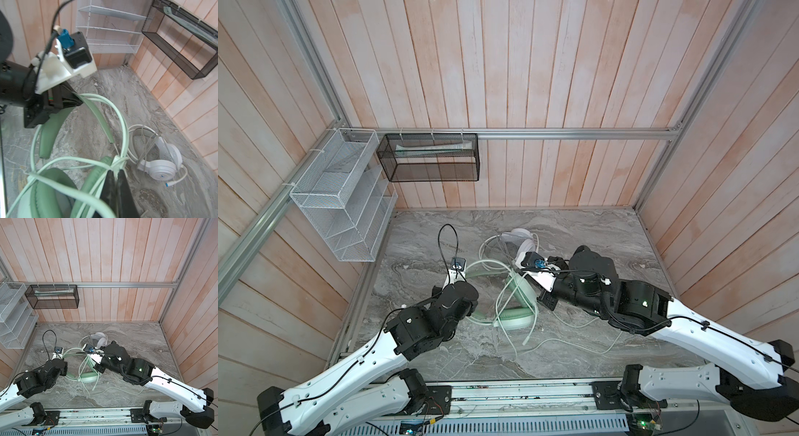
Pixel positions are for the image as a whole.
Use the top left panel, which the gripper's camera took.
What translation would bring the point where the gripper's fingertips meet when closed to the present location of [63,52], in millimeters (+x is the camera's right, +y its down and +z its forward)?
(-59, -115, 57)

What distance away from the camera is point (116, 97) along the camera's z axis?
639mm

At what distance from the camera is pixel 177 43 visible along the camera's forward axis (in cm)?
58.5

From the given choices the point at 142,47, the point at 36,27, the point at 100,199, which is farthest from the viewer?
the point at 142,47

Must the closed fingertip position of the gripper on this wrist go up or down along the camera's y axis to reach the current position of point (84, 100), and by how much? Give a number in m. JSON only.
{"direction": "up", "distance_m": 0.065}

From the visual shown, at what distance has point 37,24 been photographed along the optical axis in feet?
1.688

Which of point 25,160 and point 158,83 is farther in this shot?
point 158,83

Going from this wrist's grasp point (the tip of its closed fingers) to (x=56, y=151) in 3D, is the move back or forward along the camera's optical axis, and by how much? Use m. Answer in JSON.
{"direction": "forward", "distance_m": 0.327}

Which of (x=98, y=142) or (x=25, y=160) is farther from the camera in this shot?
(x=98, y=142)

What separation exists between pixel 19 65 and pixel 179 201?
0.585 m

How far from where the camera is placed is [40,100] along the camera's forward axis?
178 millimetres

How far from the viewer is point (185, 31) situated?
21.45 inches

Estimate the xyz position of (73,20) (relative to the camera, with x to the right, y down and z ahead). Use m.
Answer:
(-0.163, -0.381, 0.562)

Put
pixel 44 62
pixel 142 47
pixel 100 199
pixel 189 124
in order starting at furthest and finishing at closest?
pixel 142 47, pixel 189 124, pixel 44 62, pixel 100 199

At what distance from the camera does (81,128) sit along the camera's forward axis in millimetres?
492

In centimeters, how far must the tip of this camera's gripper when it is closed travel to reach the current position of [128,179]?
38.8

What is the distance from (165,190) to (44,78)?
1.672ft

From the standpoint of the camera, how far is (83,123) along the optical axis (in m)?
0.507

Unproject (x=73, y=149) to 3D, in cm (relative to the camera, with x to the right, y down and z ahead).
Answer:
(-12.3, 13.3, 44.0)

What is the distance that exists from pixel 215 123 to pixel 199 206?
0.317 meters

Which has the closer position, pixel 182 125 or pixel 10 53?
pixel 10 53

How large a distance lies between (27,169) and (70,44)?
38.4 centimetres

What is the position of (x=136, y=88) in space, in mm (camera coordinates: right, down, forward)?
(167, -117, 730)

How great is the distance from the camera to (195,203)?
44.1cm

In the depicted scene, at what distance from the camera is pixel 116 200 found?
0.066 meters

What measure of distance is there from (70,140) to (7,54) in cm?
38.7

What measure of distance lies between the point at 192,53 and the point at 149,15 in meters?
0.257
